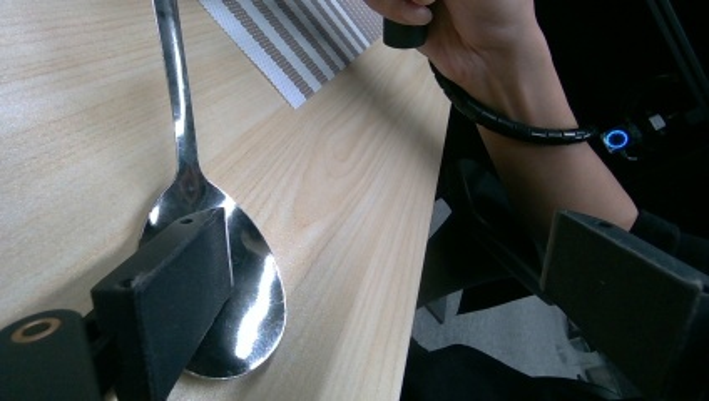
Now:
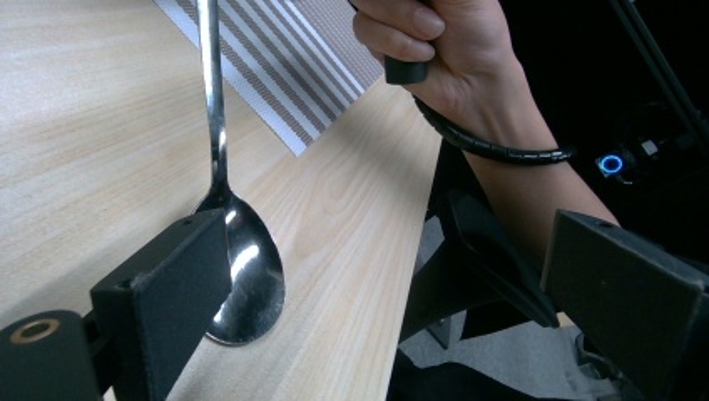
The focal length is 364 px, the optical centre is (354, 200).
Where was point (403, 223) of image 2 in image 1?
[415, 190]
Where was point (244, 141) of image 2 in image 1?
[231, 86]
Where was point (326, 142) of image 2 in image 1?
[329, 96]
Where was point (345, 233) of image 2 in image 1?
[351, 200]
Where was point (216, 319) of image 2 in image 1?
hidden
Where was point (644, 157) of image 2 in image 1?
[651, 132]
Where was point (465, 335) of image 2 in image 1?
[462, 309]
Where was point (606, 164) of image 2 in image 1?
[611, 139]
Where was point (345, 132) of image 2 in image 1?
[349, 87]
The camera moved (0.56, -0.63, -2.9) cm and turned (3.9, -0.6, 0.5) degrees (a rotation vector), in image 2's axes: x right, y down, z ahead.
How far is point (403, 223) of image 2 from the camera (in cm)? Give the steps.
In image 1: (415, 190)
Lens distortion: small
With the camera's turn undone = (415, 190) rotated by (-3.9, 0.6, -0.5) degrees = (419, 214)
Parallax in x = 419 - 403 = 16 px
Pixels from centre = 419 - 354 = 65 px
Depth = (focal length * move right - pixels from centre * move ahead) / parallax = (364 * 0.56 - 65 * (-2.9)) / 16 = (203.84 - (-188.5)) / 16 = 392.34 / 16 = 24.5 cm
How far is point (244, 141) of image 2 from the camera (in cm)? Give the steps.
In image 1: (231, 86)
Lens distortion: small
With the camera's turn undone = (231, 86) rotated by (-3.9, 0.6, -0.5) degrees = (237, 114)
Parallax in y = 114 - 141 = -27 px
Pixels from centre = 114 - 200 = -86 px
Depth = (focal length * move down - pixels from centre * move ahead) / parallax = (364 * (-0.63) - (-86) * (-2.9)) / (-27) = (-229.32 - 249.4) / (-27) = -478.72 / (-27) = 17.7 cm
